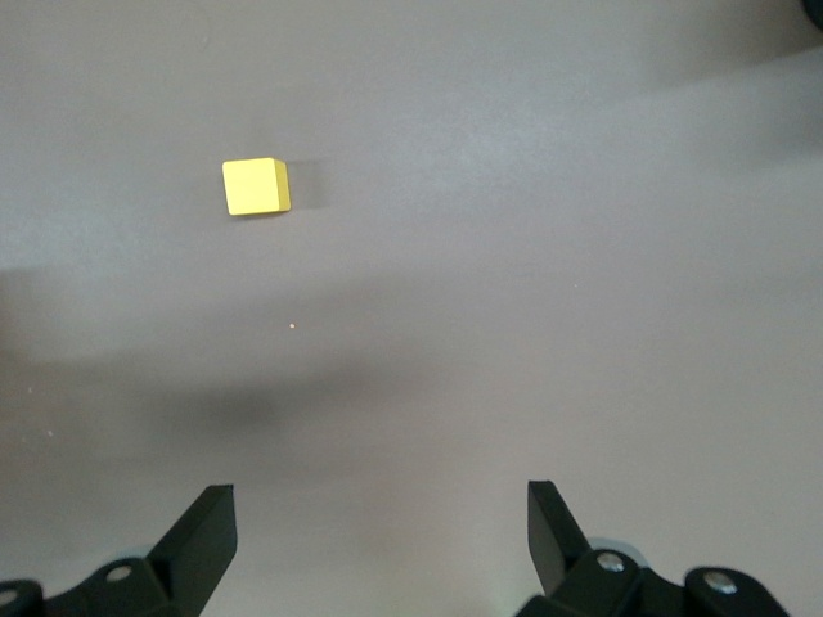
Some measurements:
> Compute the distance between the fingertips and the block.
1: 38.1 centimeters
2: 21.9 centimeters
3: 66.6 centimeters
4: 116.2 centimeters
1: 38.1 centimeters
